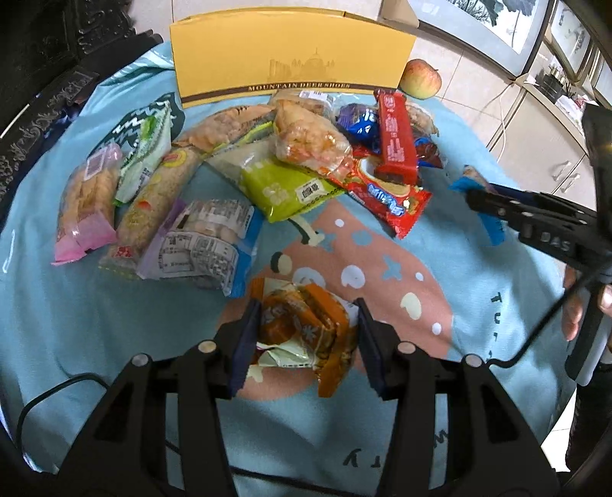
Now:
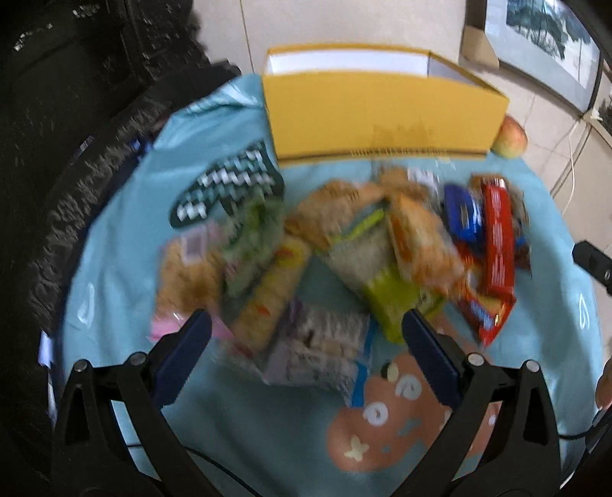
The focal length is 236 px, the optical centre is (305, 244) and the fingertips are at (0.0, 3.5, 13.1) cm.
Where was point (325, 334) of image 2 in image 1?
[199, 216]
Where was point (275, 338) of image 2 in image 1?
[155, 234]
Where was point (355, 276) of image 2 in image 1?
[234, 165]
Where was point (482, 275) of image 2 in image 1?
[379, 162]
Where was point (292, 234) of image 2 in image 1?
[181, 146]
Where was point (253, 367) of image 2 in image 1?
[131, 265]
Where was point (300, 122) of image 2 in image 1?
[201, 62]
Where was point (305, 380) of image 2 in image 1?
[180, 270]
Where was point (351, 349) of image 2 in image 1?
[227, 231]
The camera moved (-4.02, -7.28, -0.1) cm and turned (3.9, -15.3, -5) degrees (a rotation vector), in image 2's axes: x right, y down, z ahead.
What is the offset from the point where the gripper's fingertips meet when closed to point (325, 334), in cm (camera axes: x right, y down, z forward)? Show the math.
In image 1: (199, 216)
Lens distortion: too large to triangulate
Depth ~ 15.3 cm
Right of the camera ~ 1.4 cm
Down from the camera ~ 6.2 cm
Offset = (right, down, depth) - fingertips = (1.4, 6.2, 15.3) - (0.0, 3.5, 13.1) = (1.4, 2.7, 2.2) cm
Between the fingers? no
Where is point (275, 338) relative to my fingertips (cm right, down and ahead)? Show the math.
In image 1: (155, 234)
Lens distortion: too large to triangulate
Depth ~ 16.0 cm
Right of the camera ~ -2.1 cm
Down from the camera ~ 6.8 cm
Offset = (right, down, depth) - fingertips = (-2.1, 6.8, 16.0) - (0.0, 3.5, 13.1) = (-2.1, 3.3, 2.9) cm
Between the fingers? no
